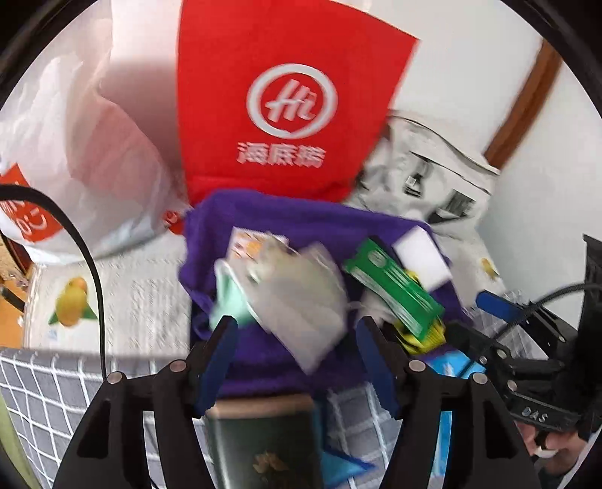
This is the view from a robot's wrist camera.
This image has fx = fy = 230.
Operator: Estimate how far from the lens the spot at x=363, y=310 is.
Robot: 0.234 m
Operator: Estimate how far from the lens the spot at x=326, y=366 is.
Robot: 0.210 m
Operator: Estimate how far from the lens the spot at x=233, y=197 is.
Robot: 0.261 m
Operator: Estimate how far from the lens the spot at x=188, y=88 is.
Robot: 0.149 m
Operator: Estimate how far from the lens the spot at x=347, y=247 is.
Robot: 0.302 m
Operator: Estimate how far from the lens the spot at x=351, y=251 is.
Robot: 0.301 m
Operator: Tell me the distance between the camera and the spot at x=340, y=440.
Robot: 0.175 m
